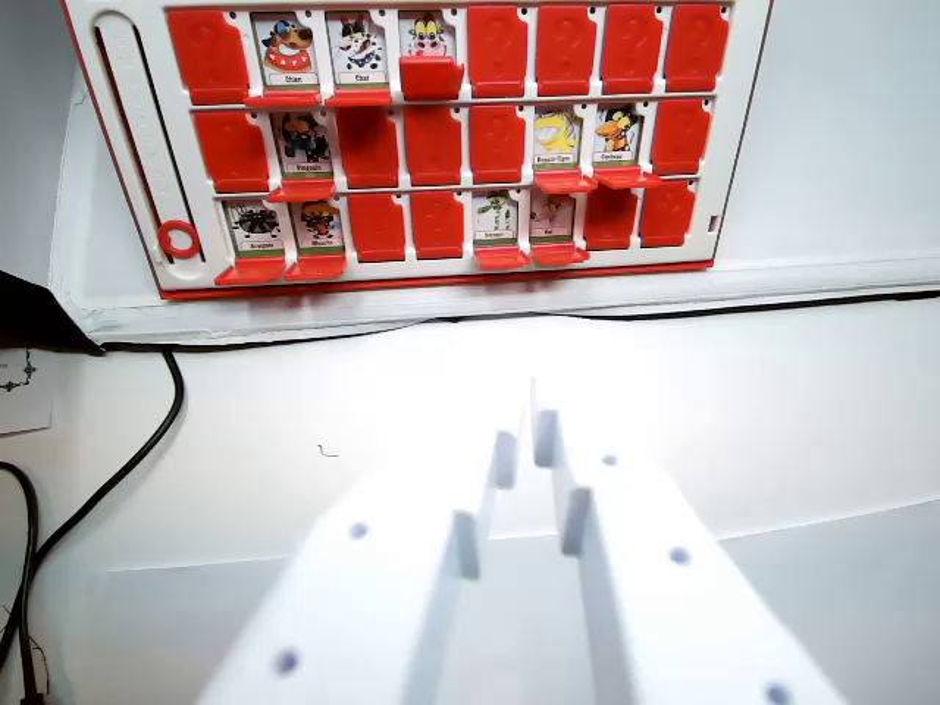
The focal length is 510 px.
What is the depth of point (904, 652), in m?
0.25
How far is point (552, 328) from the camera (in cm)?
30.7
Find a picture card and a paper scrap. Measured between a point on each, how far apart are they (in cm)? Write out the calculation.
Picture card: at (319, 223), depth ≈ 27.4 cm
Paper scrap: at (16, 391), depth ≈ 27.6 cm
Offset in the image plane ≈ 18.9 cm
Depth offset = 27.6 - 27.4 = 0.2 cm
Total distance = √(offset in the image plane² + depth offset²) = √(18.9² + 0.2²) = 18.9 cm
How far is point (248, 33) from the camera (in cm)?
22.4
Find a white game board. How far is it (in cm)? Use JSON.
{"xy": [720, 144], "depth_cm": 26.8}
